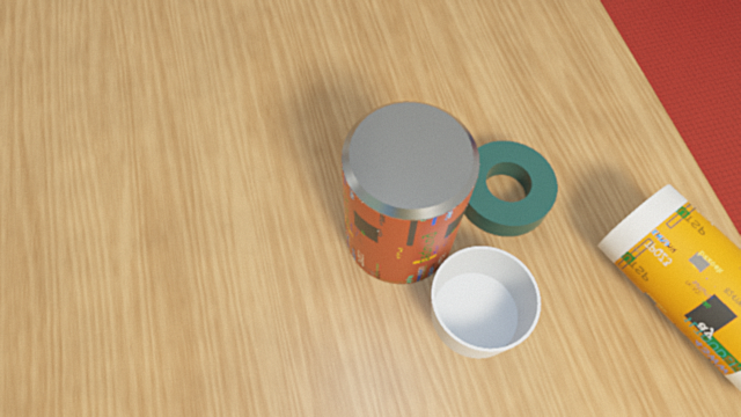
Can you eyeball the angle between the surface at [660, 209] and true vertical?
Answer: 84 degrees
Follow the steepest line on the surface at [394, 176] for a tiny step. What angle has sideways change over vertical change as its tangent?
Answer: 90 degrees
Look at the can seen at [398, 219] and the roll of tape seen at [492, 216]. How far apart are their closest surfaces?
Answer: 12 mm
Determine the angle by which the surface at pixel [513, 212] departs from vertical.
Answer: 90 degrees
